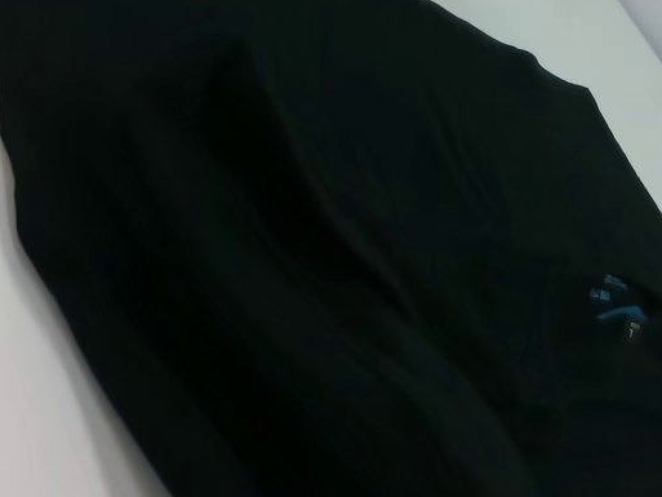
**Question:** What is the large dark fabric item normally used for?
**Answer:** It looks like a garment, which is worn as clothing.

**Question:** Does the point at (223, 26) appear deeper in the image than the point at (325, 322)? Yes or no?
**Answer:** Yes.

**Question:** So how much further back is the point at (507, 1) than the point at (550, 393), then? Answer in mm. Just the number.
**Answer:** 367

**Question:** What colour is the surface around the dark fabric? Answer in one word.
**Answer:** White

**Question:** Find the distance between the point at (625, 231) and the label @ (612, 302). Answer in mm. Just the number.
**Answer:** 103

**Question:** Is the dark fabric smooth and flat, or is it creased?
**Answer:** Creased, with loose folds

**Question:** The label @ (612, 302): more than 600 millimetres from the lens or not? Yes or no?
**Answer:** No.

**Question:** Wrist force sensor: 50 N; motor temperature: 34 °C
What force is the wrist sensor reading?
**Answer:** The wrist force sensor is reading 50 N.

